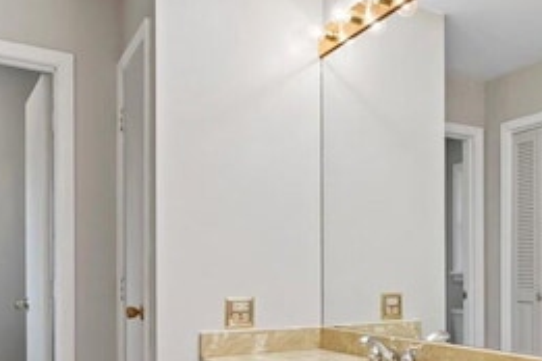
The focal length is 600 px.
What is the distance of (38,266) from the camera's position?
3078 mm

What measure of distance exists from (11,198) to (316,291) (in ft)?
7.34

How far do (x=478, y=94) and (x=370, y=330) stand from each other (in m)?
0.98

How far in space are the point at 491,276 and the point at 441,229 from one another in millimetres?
271

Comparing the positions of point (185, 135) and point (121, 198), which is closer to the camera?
point (185, 135)

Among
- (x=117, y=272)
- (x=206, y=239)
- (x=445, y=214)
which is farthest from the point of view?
(x=117, y=272)

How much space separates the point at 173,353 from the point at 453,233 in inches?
46.0

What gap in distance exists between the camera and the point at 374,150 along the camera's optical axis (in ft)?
7.76

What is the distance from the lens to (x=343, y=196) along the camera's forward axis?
252 centimetres

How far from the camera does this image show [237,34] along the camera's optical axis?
103 inches

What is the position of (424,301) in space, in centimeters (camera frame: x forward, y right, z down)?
(200, 54, 43)

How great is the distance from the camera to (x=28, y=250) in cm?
334

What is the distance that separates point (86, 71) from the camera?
3.07 meters

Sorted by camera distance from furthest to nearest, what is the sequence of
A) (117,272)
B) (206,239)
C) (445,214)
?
(117,272), (206,239), (445,214)

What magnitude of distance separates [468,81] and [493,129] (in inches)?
7.4

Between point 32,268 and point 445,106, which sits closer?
point 445,106

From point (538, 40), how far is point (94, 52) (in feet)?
7.05

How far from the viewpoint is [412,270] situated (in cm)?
209

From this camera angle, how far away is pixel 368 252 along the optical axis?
7.66 feet

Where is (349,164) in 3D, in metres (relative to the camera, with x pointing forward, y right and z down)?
(2.49, 0.34, -0.06)

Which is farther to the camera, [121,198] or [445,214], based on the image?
[121,198]

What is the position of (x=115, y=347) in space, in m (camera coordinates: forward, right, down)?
(2.90, -0.73, 0.81)

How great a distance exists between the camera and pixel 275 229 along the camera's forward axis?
2556mm
